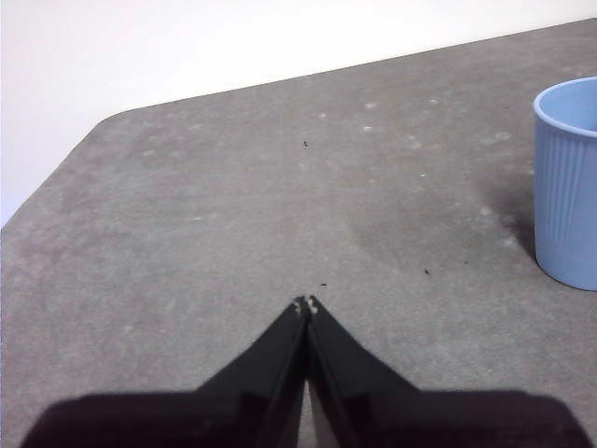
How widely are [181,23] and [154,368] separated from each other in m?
0.578

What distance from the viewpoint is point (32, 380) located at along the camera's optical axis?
11.03 inches

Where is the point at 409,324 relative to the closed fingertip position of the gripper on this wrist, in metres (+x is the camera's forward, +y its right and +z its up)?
(0.139, 0.064, -0.032)

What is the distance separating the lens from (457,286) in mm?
281

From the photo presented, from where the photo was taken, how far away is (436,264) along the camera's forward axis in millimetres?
301

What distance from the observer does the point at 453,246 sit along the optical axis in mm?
312

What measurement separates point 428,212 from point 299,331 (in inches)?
10.56

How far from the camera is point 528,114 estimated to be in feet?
1.529

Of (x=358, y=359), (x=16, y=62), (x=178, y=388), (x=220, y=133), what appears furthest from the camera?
(x=16, y=62)

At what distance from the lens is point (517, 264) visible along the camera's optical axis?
0.287m

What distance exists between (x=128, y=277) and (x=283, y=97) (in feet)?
1.344

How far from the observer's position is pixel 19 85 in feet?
2.283

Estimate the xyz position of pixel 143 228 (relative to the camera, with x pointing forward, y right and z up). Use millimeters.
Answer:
(412, -157, -3)

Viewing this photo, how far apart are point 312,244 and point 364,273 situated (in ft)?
0.188

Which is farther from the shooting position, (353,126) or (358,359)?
(353,126)

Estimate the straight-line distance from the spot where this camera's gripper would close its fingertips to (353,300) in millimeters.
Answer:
168

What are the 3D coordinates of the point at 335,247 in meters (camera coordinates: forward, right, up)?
(0.336, 0.024, -0.018)

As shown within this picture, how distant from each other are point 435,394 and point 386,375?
28 millimetres

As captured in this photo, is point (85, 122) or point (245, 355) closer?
point (245, 355)

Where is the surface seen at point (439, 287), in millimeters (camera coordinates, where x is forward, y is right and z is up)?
(282, 89, -42)

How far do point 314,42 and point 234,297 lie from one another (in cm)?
54.0

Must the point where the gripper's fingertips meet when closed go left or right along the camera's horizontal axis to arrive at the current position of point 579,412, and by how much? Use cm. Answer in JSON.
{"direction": "right", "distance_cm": 13.0}

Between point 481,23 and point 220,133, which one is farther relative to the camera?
point 481,23

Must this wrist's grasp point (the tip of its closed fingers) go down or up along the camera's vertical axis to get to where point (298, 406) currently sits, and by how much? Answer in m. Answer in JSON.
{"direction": "down", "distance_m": 0.018}

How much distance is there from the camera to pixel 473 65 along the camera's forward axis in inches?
24.46

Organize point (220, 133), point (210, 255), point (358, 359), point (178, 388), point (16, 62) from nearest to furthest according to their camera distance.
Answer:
point (358, 359), point (178, 388), point (210, 255), point (220, 133), point (16, 62)

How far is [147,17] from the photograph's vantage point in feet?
2.161
